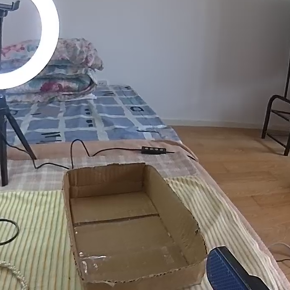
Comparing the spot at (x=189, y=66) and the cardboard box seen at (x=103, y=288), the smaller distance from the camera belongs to the cardboard box seen at (x=103, y=288).
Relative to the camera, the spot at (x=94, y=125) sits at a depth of 946 millimeters.
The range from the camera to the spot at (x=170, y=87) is 1878 millimeters.
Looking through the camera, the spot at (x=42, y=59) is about 479 millimeters away.
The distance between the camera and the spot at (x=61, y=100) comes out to 1258 millimeters.
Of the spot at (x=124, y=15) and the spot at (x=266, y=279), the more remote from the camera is the spot at (x=124, y=15).
